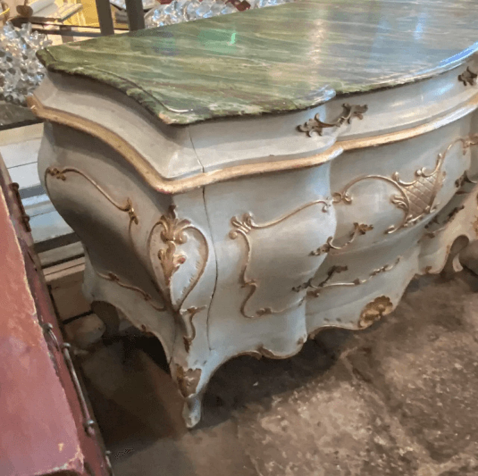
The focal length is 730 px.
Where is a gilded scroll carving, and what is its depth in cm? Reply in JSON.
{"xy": [244, 232], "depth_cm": 184.1}
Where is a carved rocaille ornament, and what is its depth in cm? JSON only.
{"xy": [176, 255], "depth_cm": 175.5}
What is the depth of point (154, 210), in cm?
178.0
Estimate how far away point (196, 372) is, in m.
2.125
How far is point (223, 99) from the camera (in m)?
1.719
